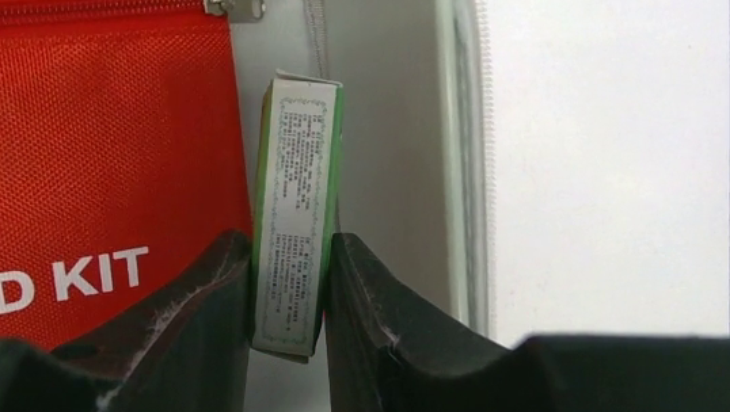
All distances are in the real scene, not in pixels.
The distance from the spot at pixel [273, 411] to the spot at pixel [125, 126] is 11.8 centimetres.
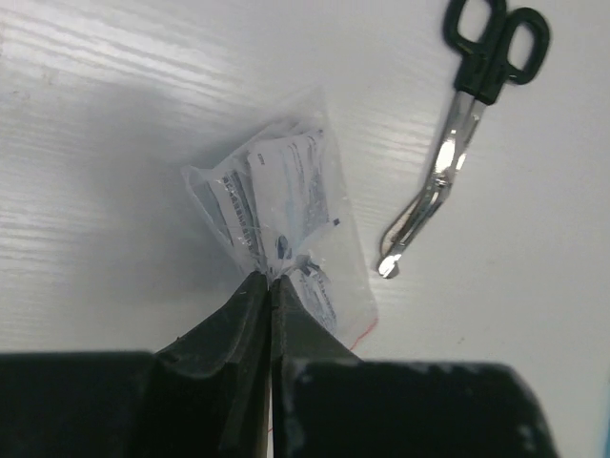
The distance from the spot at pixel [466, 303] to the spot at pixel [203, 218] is 16.6 centimetres.
